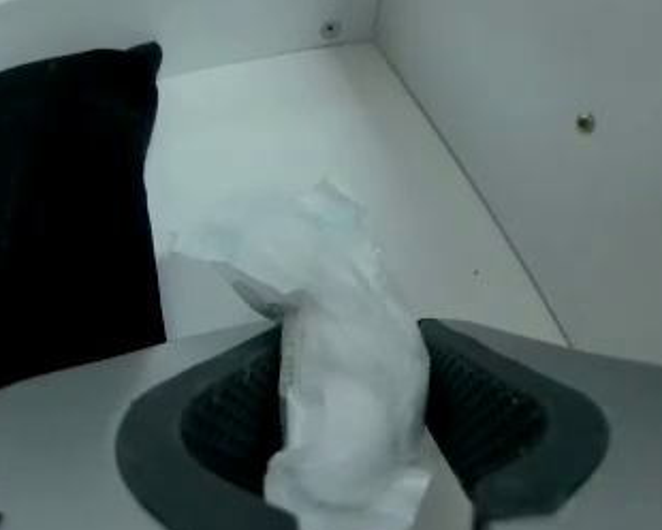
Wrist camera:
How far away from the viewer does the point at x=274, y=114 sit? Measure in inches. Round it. Somewhere near 7 inches.
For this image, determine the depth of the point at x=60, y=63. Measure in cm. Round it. Maybe 12 centimetres.
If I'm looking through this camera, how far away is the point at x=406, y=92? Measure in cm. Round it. 18 centimetres.
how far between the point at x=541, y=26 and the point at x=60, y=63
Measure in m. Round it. Looks like 0.23 metres.
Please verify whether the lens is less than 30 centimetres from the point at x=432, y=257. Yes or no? yes
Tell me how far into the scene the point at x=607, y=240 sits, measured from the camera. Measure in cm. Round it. The depth is 10 centimetres.
